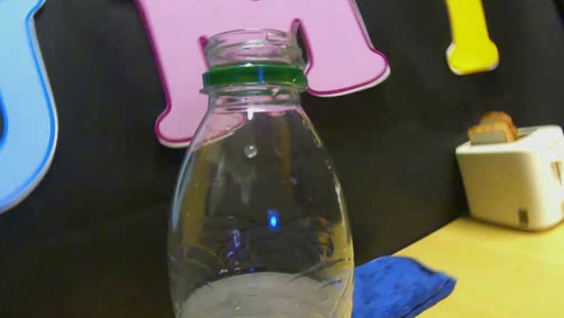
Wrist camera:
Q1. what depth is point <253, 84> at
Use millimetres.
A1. 99

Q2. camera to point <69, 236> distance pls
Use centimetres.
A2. 40.0

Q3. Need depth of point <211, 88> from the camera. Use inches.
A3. 4.0

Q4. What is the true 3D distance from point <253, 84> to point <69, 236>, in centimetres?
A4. 42.8

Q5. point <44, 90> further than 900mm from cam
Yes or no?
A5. No

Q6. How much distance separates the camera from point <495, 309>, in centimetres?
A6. 34.9

